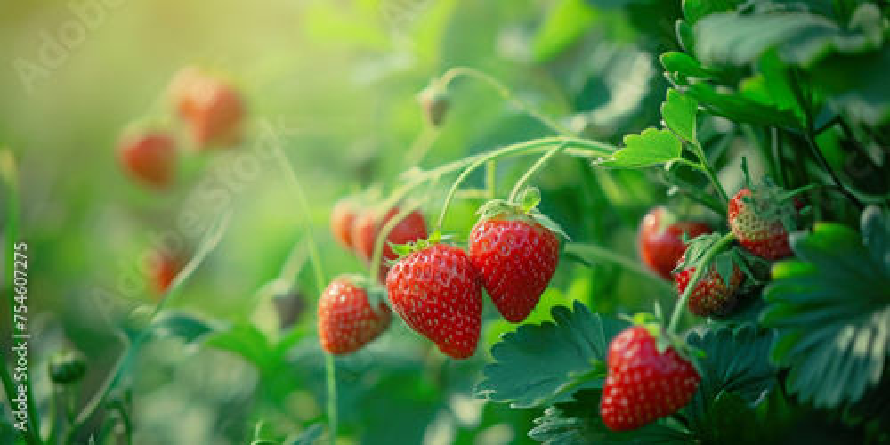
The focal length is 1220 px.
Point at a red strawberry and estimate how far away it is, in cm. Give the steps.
Position in the image: (513, 257)
Edge pixels: (508, 203), (520, 321)
Size in the image = sqrt((520 - 508)**2 + (321 - 203)**2) = 119 px
True size ~ 3.4 cm
Depth = focal length * true size / size in the image = 1220 * 3.4 / 119 = 34.9 cm
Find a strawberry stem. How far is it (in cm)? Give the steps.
Position in the image: (529, 145)
Edge pixels: (383, 203), (614, 146)
Size in the image = sqrt((614 - 383)**2 + (203 - 146)**2) = 238 px
True size ~ 7.1 cm
Depth = focal length * true size / size in the image = 1220 * 7.1 / 238 = 36.4 cm
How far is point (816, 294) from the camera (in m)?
0.292
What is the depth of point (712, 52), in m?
0.292
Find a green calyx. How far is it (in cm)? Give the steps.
Position in the image: (520, 210)
Edge pixels: (483, 205), (570, 239)
Size in the image = sqrt((570 - 483)**2 + (239 - 205)**2) = 93 px
True size ~ 2.7 cm
Depth = focal length * true size / size in the image = 1220 * 2.7 / 93 = 35.4 cm
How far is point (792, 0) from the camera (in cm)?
31.2
